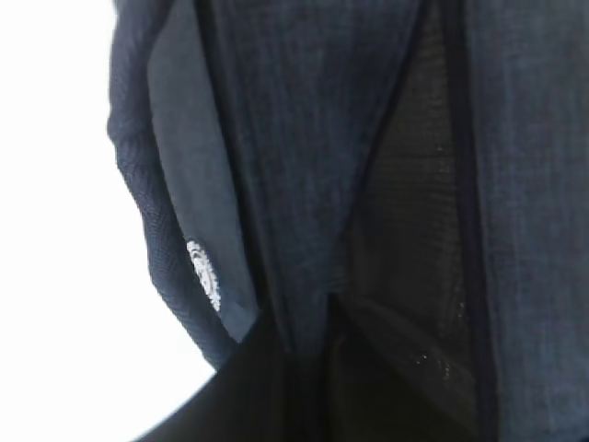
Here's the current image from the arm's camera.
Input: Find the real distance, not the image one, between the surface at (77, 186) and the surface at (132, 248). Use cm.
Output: Roughly 4.7 centimeters in a straight line.
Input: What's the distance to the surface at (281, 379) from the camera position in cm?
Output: It's 7.8 centimeters away.
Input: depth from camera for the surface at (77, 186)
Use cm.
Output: It's about 26.5 centimeters away.
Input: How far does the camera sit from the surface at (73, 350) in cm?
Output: Depth: 28.1 centimeters.
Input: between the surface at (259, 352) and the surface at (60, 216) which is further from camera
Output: I think the surface at (60, 216).
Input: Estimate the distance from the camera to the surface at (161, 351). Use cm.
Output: Estimated at 27.8 centimeters.
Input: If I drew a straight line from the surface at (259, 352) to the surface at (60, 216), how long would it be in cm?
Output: 22.6 centimeters or so.
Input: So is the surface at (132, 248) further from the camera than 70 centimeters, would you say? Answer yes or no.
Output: No.
